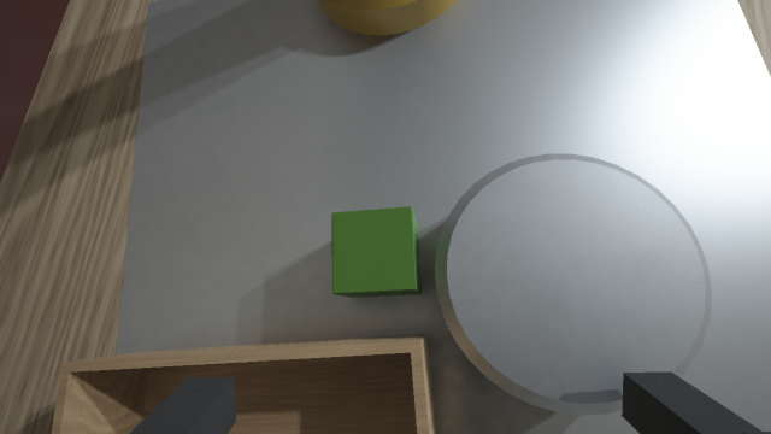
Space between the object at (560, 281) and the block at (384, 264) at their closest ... 0.6 centimetres
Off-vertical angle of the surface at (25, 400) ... 90°
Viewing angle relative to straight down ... 17°
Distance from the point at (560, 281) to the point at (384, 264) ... 5.8 centimetres
